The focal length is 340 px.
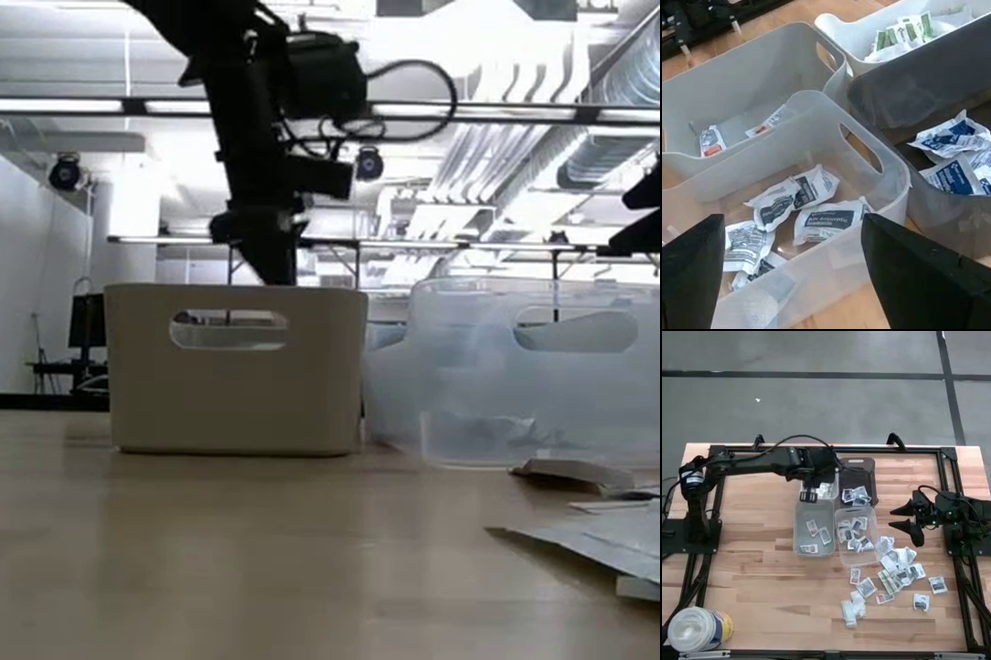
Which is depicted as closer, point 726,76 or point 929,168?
point 929,168

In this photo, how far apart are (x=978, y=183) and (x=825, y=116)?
0.119m

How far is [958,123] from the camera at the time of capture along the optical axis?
12.29 inches

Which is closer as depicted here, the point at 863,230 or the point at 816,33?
the point at 863,230

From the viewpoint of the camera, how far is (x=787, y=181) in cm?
31.2

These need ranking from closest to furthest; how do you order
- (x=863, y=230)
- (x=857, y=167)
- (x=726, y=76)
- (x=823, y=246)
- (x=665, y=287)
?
(x=665, y=287), (x=863, y=230), (x=823, y=246), (x=857, y=167), (x=726, y=76)

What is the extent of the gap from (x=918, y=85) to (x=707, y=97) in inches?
9.00

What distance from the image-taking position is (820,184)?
29.8cm

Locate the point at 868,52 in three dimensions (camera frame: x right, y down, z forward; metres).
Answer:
(0.045, -0.126, 0.392)

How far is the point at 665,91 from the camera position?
1.146ft

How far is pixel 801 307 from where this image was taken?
8.52 inches

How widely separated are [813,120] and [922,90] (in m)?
0.098

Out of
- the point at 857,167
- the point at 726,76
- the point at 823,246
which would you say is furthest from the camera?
the point at 726,76

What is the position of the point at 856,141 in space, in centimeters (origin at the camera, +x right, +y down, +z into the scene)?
(2.1, -1.7, 26.1)

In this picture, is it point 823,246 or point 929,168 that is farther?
point 929,168

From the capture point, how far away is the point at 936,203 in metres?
0.195

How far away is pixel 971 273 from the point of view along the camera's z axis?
0.072 meters

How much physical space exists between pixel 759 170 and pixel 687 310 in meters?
0.239

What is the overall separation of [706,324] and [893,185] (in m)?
0.164

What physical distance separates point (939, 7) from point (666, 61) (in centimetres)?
47.9

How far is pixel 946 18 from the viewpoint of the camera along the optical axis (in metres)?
0.421

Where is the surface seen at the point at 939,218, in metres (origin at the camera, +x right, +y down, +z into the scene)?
(0.065, 0.032, 0.213)

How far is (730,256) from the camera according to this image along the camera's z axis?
254 millimetres
